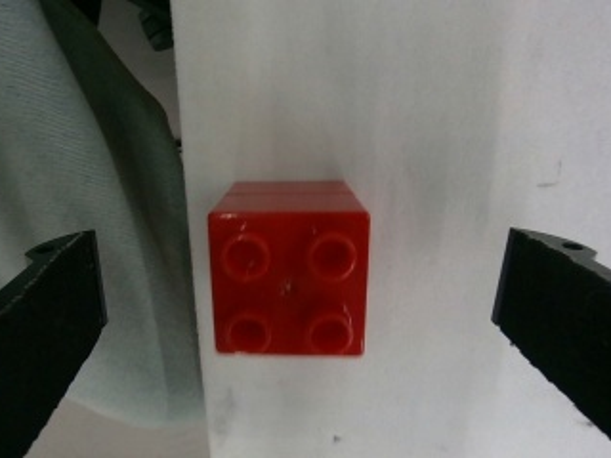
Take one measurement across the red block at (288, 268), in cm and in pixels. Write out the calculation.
Actual size ≈ 3.3 cm
Edge pixels: (210, 268), (367, 268)
Apparent size = 367 − 210 = 157 px
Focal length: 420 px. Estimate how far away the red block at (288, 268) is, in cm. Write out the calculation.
Distance from the camera = focal length × actual size / apparent size = 420 × 3.3 / 157 = 8.8 cm
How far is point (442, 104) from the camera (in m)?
0.114
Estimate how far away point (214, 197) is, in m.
0.125
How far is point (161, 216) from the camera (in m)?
0.157
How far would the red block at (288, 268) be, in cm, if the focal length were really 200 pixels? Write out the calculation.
Distance from the camera = focal length × actual size / apparent size = 200 × 3.3 / 157 = 4.2 cm
